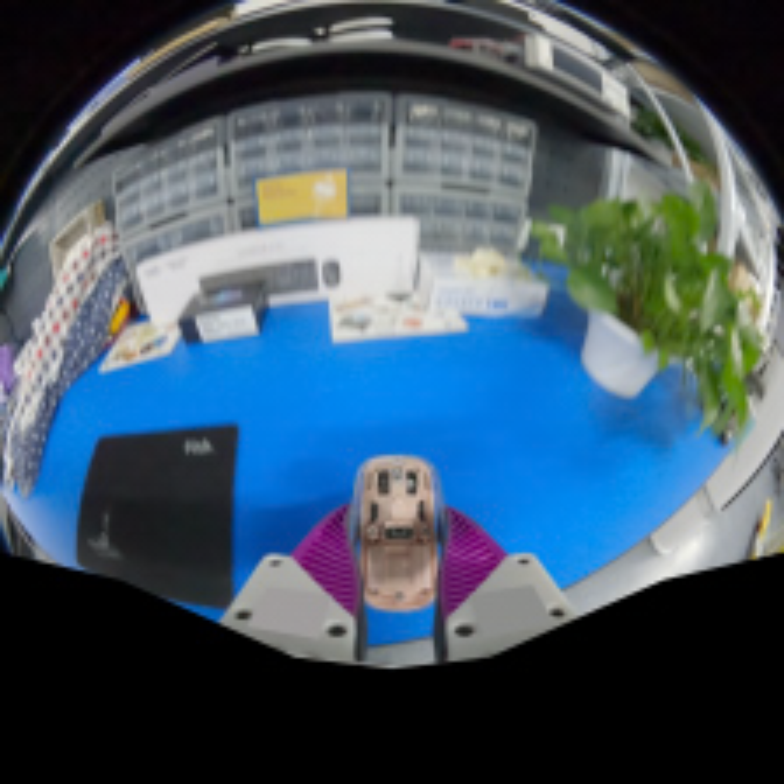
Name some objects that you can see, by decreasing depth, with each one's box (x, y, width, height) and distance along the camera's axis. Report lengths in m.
1. white tissue box: [420, 256, 130, 62], 0.471 m
2. small black box: [178, 273, 88, 70], 0.416 m
3. yellow card: [256, 168, 94, 56], 0.391 m

